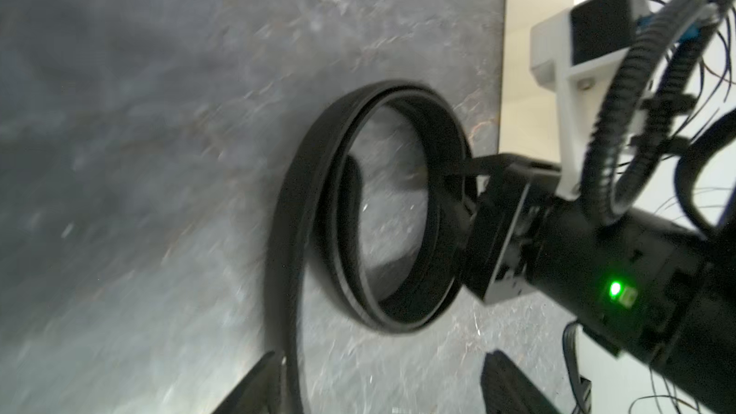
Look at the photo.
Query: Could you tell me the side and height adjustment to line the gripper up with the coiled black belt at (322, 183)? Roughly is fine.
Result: left 3 centimetres, up 2 centimetres
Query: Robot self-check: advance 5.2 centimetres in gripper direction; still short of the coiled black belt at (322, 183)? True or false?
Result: true
